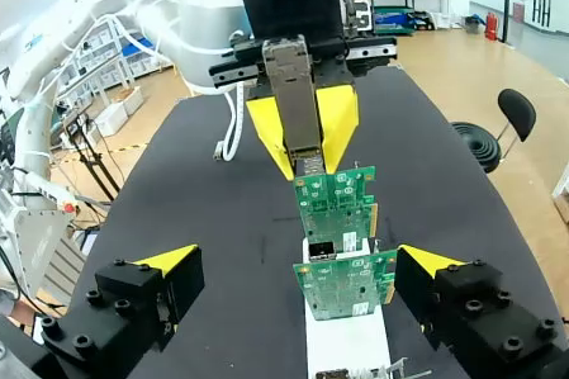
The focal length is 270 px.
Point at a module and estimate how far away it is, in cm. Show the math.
Pixel: (338, 214)
Edge pixels: (301, 219), (377, 208)
Apparent size = sqrt((377 - 301)**2 + (219 - 208)**2) = 77 px
Actual size ~ 6.8 cm
Distance from the camera = focal length * actual size / apparent size = 270 * 6.8 / 77 = 23.8 cm
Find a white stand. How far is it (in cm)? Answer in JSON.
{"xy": [352, 342], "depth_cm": 21.4}
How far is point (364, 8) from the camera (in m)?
2.56
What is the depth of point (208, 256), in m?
0.33
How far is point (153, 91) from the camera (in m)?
3.15
